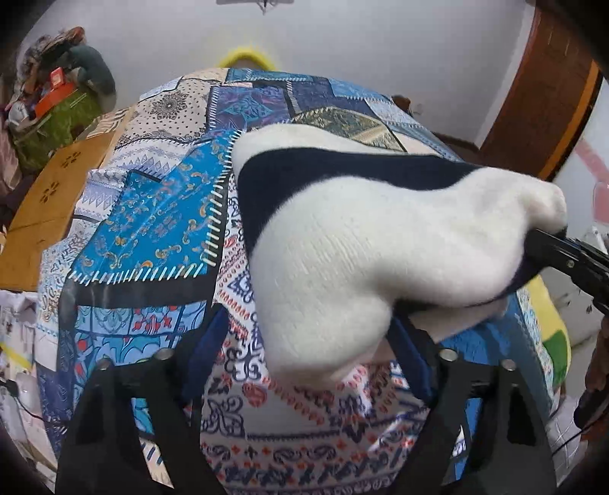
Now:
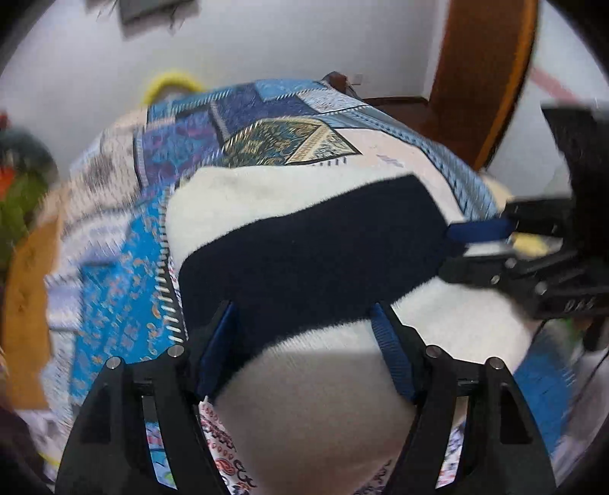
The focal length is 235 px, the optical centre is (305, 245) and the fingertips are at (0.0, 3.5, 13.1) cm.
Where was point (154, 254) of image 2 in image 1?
[215, 171]
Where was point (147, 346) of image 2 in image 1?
[181, 236]
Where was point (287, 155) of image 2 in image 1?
[350, 134]
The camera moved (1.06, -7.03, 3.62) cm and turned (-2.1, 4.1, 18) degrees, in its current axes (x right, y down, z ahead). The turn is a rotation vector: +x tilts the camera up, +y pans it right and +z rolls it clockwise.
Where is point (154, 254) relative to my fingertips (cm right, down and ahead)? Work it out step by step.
Match in image 1: (215, 171)
Lens distortion: too large to triangulate
Estimated depth ≈ 22.2 cm
Right of the camera ≈ -16.8 cm
Down from the camera ≈ 1.0 cm
Offset = (right, down, depth) - fingertips = (-16.8, 1.0, 22.2) - (0.0, 3.5, 13.1) = (-16.8, -2.5, 9.1) cm
Between the fingers? no
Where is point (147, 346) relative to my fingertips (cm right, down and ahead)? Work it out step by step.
Match in image 1: (181, 236)
Lens distortion: too large to triangulate
Estimated depth ≈ 16.9 cm
Right of the camera ≈ -14.9 cm
Down from the camera ≈ 9.5 cm
Offset = (right, down, depth) - fingertips = (-14.9, 9.5, 16.9) - (0.0, 3.5, 13.1) = (-14.9, 6.0, 3.8) cm
Between the fingers? no
